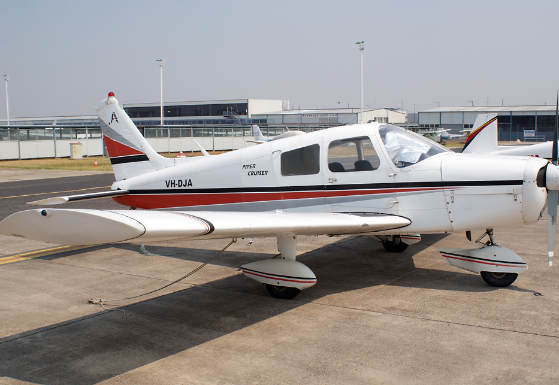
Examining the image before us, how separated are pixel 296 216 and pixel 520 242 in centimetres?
548

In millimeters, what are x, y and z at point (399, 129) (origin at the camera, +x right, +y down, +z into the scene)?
(1764, -925, 7188)

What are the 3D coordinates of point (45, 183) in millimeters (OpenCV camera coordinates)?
(-10506, -403, 22172)

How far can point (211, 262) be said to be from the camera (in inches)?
333

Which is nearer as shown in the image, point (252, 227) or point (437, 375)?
point (437, 375)

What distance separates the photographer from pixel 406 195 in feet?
21.8

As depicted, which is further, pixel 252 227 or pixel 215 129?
pixel 215 129

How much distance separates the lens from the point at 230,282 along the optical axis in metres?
7.22

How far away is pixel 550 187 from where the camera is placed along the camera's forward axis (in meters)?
6.01

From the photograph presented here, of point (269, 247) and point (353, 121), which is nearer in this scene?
point (269, 247)

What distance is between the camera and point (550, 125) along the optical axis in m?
71.6

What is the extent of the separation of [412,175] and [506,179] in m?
1.17

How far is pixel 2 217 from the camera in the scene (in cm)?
1326

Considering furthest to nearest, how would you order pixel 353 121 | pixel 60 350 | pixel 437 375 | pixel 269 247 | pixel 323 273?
pixel 353 121
pixel 269 247
pixel 323 273
pixel 60 350
pixel 437 375

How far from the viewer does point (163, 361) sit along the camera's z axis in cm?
461

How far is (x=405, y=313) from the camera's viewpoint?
569 cm

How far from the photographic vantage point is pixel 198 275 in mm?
7631

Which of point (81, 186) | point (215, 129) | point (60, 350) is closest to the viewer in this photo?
point (60, 350)

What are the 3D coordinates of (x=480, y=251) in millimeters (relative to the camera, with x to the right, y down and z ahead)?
(2777, 813, 6727)

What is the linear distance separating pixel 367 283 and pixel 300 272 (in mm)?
1230

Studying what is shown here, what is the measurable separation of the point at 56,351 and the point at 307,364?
8.25ft

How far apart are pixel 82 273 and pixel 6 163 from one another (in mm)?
32175

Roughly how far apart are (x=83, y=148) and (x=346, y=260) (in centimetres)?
3741
